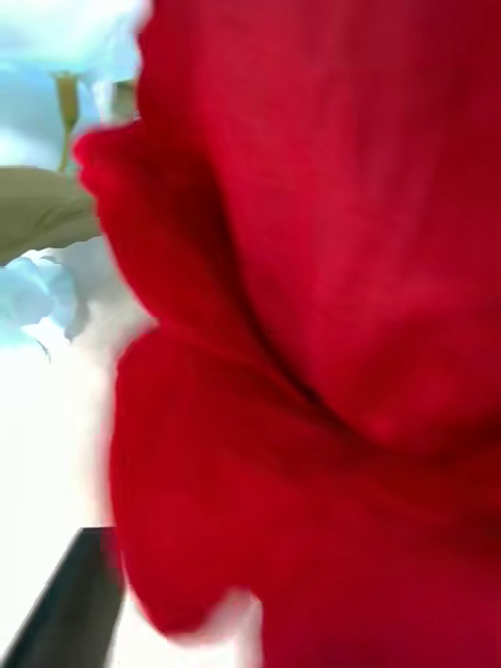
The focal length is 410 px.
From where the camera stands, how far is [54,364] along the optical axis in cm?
14.8

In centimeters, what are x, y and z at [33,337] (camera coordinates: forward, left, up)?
(15.0, 7.8, -0.1)

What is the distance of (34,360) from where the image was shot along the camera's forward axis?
0.15m

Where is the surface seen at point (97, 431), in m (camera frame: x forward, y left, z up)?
(0.142, 0.051, -0.033)

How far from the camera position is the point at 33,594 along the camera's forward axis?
0.15 m

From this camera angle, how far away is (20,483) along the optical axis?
15.2 cm

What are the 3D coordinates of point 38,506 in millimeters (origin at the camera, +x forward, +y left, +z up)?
(149, 76, -63)

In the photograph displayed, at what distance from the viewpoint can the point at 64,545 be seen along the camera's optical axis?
0.479 ft

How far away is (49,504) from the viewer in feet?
0.48

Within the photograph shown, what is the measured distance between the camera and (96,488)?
0.463ft

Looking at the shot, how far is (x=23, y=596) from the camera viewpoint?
15.0cm

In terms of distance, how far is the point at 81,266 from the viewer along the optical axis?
0.474ft
